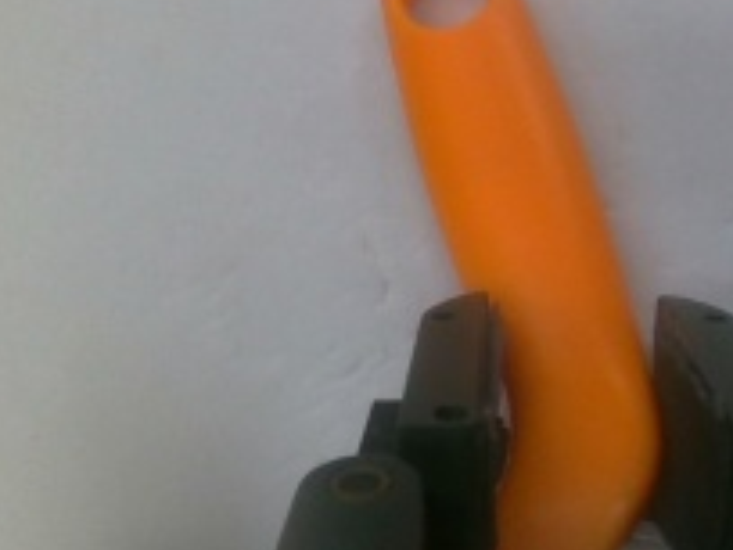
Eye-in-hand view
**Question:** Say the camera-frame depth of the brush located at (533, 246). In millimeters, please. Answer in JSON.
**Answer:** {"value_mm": 91}

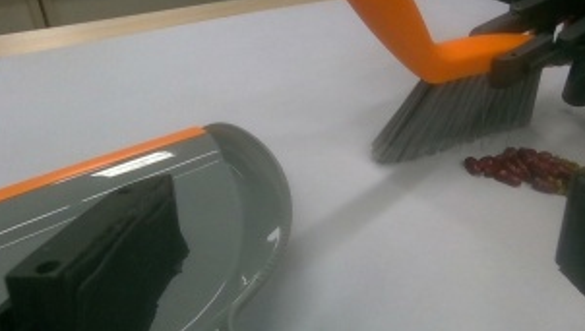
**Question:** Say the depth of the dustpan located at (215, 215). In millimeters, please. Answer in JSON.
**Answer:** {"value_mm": 220}

